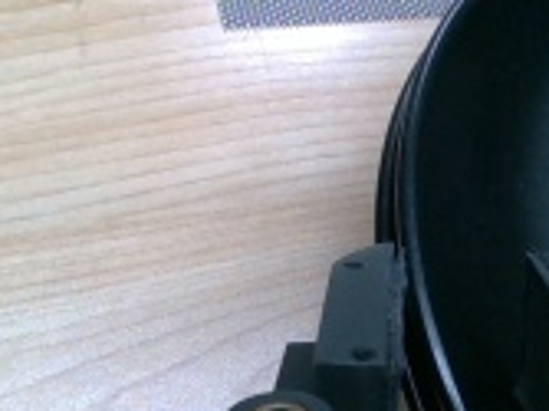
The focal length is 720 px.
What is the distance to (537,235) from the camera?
14.9 centimetres

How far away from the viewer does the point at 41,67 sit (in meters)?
0.192

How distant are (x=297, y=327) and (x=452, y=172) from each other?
0.153 feet

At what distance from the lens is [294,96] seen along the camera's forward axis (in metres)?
0.191

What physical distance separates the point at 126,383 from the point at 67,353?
13 millimetres

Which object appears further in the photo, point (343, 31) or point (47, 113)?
point (343, 31)

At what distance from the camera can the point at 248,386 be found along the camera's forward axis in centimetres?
14.5

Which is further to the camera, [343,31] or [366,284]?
[343,31]

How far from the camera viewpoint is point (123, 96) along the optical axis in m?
0.188

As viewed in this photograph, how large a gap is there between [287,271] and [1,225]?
0.202ft

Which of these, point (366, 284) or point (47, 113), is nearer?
point (366, 284)

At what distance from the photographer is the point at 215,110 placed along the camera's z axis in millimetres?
187

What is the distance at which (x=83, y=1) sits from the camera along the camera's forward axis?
0.207 meters

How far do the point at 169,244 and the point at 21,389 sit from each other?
4.2 cm

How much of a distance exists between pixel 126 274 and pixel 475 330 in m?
0.079

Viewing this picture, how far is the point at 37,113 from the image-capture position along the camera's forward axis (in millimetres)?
184

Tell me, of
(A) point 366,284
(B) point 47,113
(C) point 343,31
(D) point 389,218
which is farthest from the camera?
(C) point 343,31

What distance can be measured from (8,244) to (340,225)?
0.234 feet

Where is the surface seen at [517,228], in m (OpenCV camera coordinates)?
(0.052, 0.005, 0.146)

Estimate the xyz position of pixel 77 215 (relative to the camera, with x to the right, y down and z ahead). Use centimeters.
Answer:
(-4.2, 0.3, 16.7)

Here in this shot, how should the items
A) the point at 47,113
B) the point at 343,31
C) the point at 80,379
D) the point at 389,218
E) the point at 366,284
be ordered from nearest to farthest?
the point at 366,284 → the point at 389,218 → the point at 80,379 → the point at 47,113 → the point at 343,31

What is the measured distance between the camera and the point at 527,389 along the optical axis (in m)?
0.095

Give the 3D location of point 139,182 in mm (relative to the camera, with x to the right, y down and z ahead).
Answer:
(-30, -5, 173)
